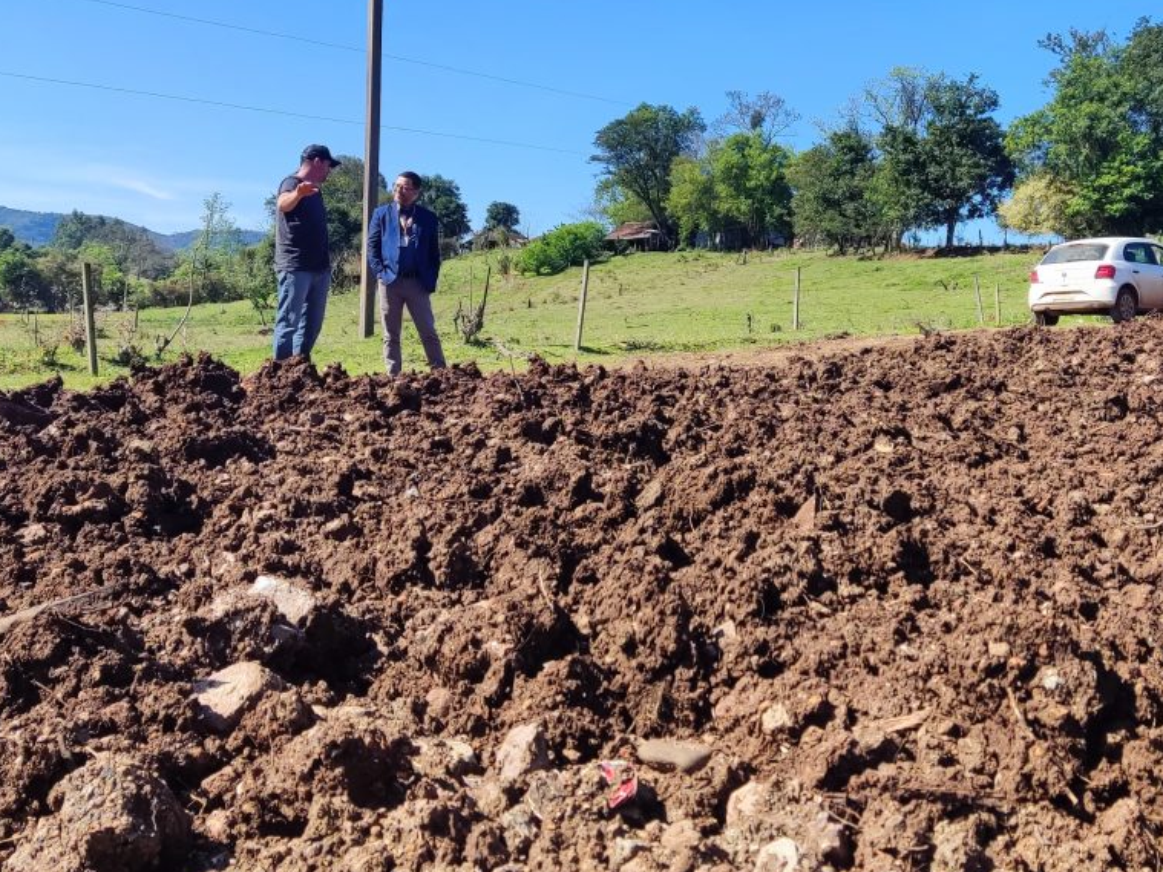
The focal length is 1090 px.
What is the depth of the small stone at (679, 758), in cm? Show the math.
Opposite edges: (635, 751), (710, 759)
True span ~ 19.2 cm
Span in the image = sqrt((710 - 635)**2 + (759 - 751)**2) = 75 px
Distance = focal length * true span / span in the image = 1090 * 19.2 / 75 = 279.0 cm
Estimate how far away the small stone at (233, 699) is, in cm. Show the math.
Opposite edges: (204, 718), (270, 670)
True span ~ 22.0 cm
Span in the image = sqrt((270 - 204)**2 + (718 - 670)**2) = 82 px
Distance = focal length * true span / span in the image = 1090 * 22.0 / 82 = 292.4 cm
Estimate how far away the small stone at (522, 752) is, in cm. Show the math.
Opposite edges: (521, 723), (521, 779)
True span ~ 13.8 cm
Span in the image = 779 - 723 = 56 px
Distance = focal length * true span / span in the image = 1090 * 13.8 / 56 = 268.6 cm
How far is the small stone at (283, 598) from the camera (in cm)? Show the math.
Opposite edges: (257, 577), (310, 617)
True span ~ 21.1 cm
Span in the image = sqrt((310 - 257)**2 + (617 - 577)**2) = 66 px
Distance = focal length * true span / span in the image = 1090 * 21.1 / 66 = 348.5 cm
